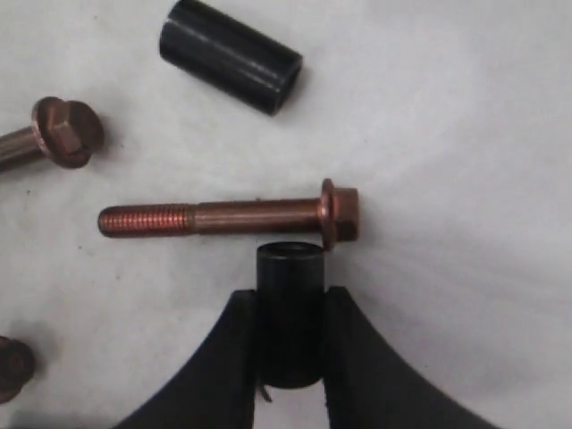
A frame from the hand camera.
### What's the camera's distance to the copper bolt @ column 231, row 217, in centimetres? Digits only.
13.7

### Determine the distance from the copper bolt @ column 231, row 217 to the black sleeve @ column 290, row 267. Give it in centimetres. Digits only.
3.8

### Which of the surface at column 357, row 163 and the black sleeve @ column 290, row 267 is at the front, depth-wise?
black sleeve @ column 290, row 267

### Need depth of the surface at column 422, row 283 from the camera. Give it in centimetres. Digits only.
14.8

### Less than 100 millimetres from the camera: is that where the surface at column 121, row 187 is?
no

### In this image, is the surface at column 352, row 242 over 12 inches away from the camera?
no

